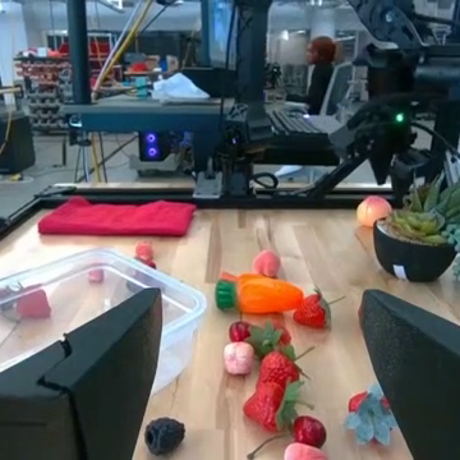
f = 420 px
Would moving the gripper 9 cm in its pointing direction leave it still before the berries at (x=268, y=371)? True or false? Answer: True
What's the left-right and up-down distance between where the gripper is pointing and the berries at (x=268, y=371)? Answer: Right: 2.2 cm / down: 15.0 cm
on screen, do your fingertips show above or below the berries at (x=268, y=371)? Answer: Above
